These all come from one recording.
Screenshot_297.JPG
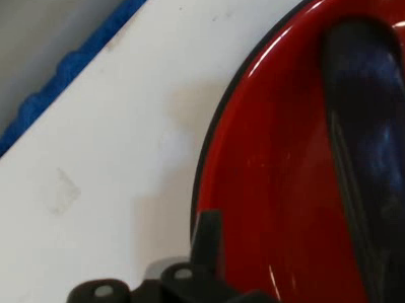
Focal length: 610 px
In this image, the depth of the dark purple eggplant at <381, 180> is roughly 23.9 centimetres.
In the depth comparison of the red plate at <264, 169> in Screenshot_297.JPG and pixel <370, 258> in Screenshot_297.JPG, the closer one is pixel <370, 258> in Screenshot_297.JPG.
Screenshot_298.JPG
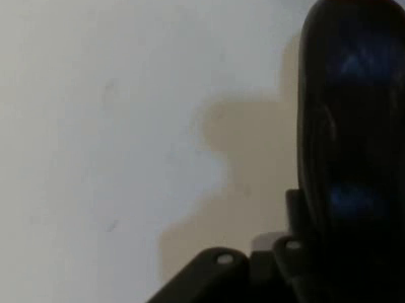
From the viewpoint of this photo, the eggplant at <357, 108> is 15.6 centimetres away.
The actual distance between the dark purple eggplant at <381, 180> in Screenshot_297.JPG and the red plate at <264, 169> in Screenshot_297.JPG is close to 6.2 centimetres.
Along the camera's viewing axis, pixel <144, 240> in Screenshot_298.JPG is 28.7 centimetres out.
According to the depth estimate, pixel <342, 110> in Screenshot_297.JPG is 24.4 centimetres from the camera.
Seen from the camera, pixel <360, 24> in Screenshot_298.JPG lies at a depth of 15.9 centimetres.
